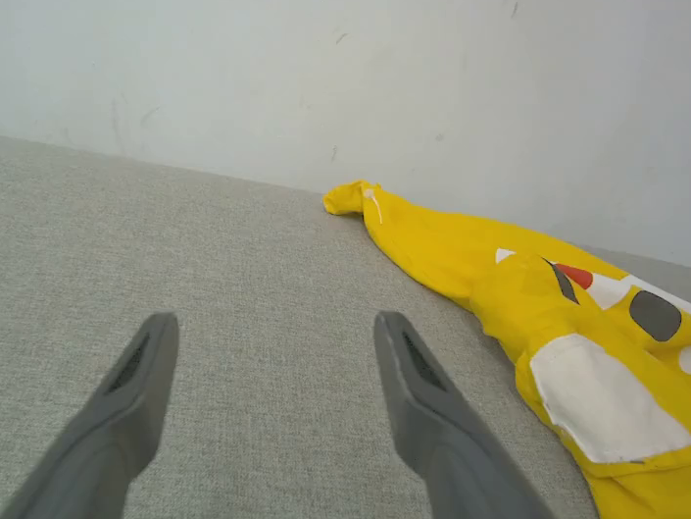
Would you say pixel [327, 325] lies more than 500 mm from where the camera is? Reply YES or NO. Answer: NO
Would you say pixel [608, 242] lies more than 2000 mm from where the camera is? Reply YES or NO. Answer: NO
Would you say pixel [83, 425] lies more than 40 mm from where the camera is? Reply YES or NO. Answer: YES
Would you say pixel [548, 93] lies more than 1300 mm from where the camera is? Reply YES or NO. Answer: NO
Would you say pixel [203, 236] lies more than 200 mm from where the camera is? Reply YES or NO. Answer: YES
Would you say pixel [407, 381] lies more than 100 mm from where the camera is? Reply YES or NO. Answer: NO
